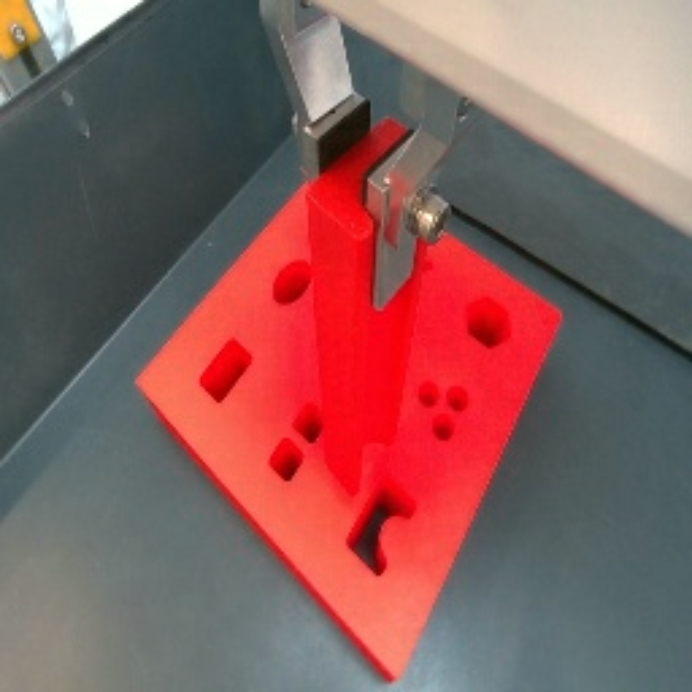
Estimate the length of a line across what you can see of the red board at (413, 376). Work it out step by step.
True size ≈ 23.8 cm
Edge pixels: (251, 518), (520, 283)
Apparent size = √((520 − 251)² + (518 − 283)²) = 357 px
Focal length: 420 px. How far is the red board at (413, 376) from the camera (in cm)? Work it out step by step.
Distance = focal length × true size ÷ apparent size = 420 × 23.8 ÷ 357 = 28.0 cm
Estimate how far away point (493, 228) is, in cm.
41.0
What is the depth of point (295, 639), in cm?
27.7
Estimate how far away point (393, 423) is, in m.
0.25
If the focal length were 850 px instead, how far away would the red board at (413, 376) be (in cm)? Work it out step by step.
Distance = focal length × true size ÷ apparent size = 850 × 23.8 ÷ 357 = 56.7 cm
